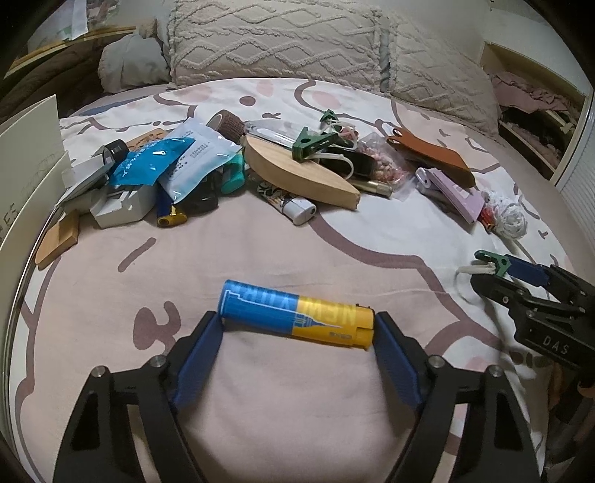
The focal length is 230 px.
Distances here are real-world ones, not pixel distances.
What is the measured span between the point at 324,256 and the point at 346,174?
2.99 inches

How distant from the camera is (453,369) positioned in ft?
0.201

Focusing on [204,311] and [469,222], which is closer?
[204,311]

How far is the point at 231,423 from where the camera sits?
76 millimetres

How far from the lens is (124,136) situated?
0.227 metres

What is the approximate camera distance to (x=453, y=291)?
12.7cm

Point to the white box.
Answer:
(30, 156)

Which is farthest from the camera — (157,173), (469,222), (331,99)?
(331,99)

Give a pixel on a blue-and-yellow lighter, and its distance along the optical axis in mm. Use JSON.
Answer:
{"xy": [294, 316], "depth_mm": 105}

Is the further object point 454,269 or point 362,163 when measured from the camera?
point 362,163

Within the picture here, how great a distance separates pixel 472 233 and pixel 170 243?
25.4 centimetres

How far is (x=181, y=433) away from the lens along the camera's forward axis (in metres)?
0.044

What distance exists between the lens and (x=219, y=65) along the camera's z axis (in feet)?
1.470

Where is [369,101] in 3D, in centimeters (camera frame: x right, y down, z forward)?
(13.3, -27.8, 32.9)

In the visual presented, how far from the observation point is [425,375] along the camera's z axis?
0.064 metres

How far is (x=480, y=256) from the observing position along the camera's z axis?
0.145 metres

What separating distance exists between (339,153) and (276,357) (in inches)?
6.03

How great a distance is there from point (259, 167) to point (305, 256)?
7.1 centimetres

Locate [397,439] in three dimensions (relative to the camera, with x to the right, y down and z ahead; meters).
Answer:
(0.048, 0.086, 0.073)
